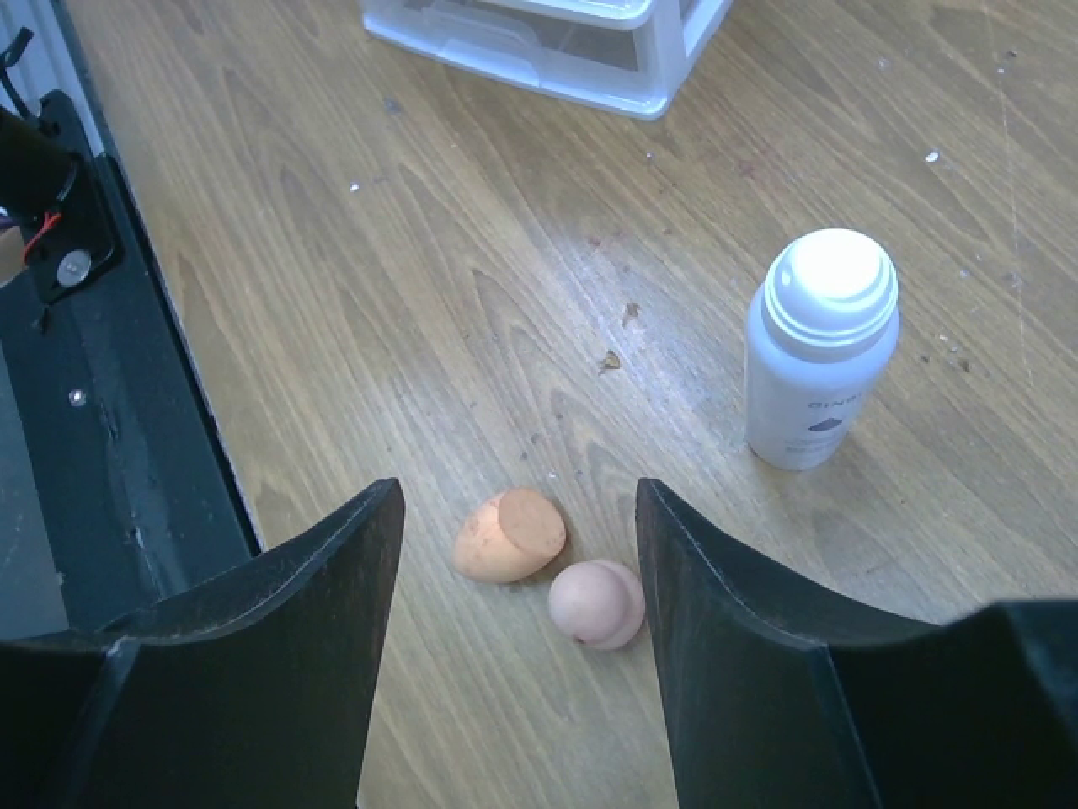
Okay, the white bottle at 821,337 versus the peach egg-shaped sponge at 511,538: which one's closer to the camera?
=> white bottle
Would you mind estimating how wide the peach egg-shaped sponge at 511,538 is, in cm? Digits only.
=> 3.7
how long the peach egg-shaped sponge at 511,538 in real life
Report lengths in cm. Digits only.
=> 5.4
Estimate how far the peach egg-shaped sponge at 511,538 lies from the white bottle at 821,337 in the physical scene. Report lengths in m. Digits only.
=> 0.164
